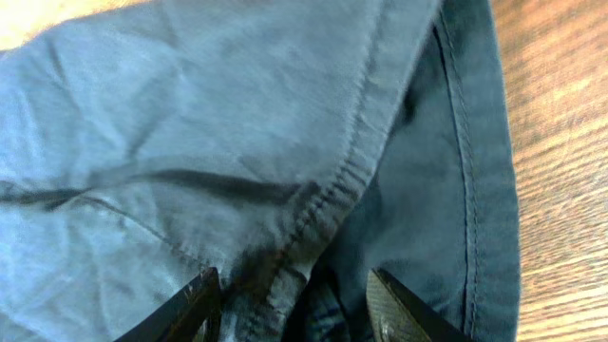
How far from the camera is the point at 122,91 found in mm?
124

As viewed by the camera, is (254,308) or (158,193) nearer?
(254,308)

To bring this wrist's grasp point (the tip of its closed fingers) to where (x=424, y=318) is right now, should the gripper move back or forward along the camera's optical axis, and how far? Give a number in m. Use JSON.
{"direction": "back", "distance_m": 0.032}

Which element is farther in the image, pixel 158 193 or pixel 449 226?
pixel 158 193

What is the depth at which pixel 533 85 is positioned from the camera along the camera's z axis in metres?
0.090

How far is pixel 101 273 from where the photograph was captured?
0.439ft

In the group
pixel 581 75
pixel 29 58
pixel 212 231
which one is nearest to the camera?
pixel 581 75

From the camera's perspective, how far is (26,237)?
0.498 feet

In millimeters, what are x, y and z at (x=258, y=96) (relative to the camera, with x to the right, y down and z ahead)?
(-15, -26, 108)

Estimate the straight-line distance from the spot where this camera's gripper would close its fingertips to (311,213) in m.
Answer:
0.024

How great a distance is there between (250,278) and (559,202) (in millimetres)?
99

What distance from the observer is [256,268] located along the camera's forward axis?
0.108m

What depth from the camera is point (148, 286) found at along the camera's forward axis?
0.122 m

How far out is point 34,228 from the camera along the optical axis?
14.9 centimetres

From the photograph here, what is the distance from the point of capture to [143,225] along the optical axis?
4.97 inches

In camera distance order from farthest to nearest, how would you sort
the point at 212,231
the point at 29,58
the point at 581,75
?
the point at 29,58 → the point at 212,231 → the point at 581,75

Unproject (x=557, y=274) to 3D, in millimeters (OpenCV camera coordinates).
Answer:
(77, 31, 91)

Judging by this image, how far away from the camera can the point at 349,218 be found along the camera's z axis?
0.351 feet

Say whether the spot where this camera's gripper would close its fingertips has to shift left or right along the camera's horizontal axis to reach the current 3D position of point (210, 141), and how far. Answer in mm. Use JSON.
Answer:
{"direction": "left", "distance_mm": 36}

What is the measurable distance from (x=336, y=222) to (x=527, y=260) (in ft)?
0.196

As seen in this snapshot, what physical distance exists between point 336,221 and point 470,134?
0.051 m

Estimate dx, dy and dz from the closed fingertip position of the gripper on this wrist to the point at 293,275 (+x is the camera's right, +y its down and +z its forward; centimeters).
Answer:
(-0.3, 0.2, 1.2)

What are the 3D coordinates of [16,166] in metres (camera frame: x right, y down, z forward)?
(-0.151, -0.002, 0.162)

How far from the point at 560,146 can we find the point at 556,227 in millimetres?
24

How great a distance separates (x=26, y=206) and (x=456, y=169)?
0.648 ft

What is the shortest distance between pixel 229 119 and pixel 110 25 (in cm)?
5.6

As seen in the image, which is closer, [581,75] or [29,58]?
[581,75]
